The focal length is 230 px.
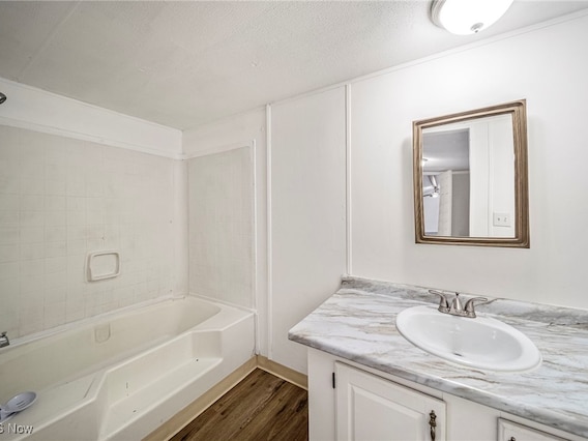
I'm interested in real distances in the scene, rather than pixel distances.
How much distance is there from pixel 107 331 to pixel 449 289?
2590mm

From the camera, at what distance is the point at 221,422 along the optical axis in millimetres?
1513

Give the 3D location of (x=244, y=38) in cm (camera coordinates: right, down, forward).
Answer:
(-25, -94, 122)

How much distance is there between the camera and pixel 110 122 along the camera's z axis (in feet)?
6.99

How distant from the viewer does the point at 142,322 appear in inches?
87.2

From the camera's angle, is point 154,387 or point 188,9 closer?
point 188,9

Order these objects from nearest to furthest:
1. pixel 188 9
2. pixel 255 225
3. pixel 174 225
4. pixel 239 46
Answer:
1. pixel 188 9
2. pixel 239 46
3. pixel 255 225
4. pixel 174 225

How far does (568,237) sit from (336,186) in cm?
119

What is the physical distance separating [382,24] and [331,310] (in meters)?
1.46

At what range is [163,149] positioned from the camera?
8.13ft

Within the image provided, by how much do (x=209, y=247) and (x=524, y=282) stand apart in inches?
93.4

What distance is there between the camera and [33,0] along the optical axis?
40.8 inches

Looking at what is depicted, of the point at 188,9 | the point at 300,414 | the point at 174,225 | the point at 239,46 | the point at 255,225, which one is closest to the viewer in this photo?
the point at 188,9

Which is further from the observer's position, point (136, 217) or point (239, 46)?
point (136, 217)

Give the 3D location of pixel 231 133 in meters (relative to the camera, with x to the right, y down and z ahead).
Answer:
(-0.58, -0.83, 2.23)

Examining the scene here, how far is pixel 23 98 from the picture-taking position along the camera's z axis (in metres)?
1.72

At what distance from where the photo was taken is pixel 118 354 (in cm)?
206

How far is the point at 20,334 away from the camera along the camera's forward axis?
1.70 m

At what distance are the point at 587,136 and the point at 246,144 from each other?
82.3 inches

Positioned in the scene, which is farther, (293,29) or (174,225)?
(174,225)

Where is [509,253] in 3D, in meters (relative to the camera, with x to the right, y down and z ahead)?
(1.09, 0.16, 1.11)

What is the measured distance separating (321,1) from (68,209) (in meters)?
2.25

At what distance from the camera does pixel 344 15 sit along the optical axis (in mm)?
1063
